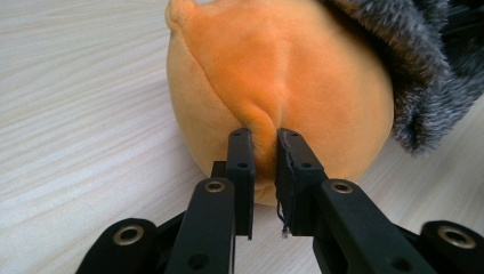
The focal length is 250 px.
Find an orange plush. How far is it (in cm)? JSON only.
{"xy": [276, 66], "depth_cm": 11.8}
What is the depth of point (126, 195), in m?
0.15
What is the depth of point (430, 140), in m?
0.15
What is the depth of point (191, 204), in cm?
6.3
